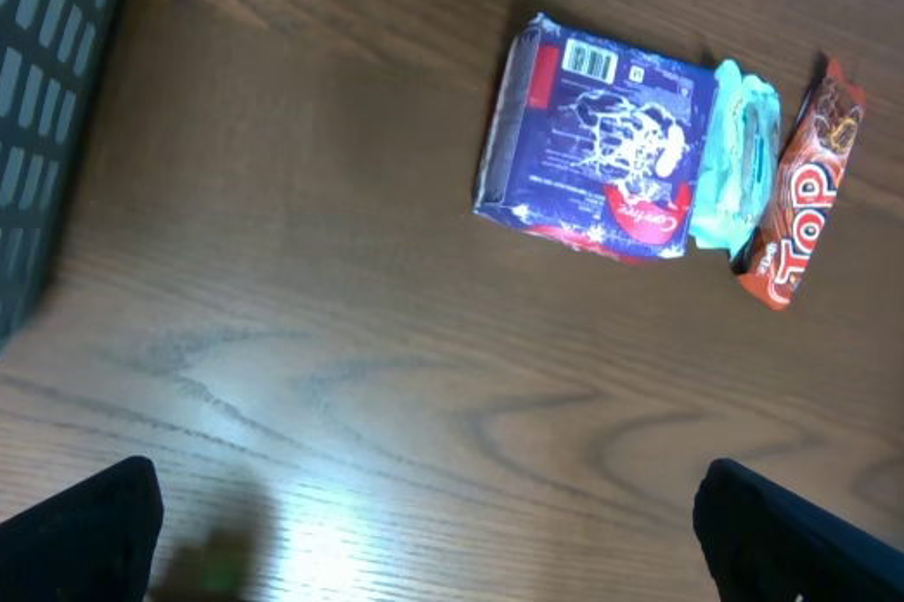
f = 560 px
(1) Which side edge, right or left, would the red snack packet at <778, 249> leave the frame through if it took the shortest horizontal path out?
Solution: right
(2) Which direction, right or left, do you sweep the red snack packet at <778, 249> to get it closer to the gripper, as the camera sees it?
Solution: left
